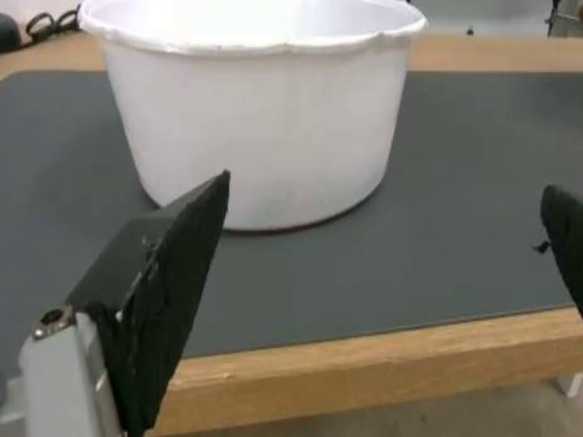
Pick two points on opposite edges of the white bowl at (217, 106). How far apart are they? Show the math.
True size ≈ 17.7 cm
Edge pixels: (118, 106), (398, 106)
Apparent size = 398 - 118 = 280 px
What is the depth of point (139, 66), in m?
0.217
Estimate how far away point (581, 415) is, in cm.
116.8
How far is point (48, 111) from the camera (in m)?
0.387
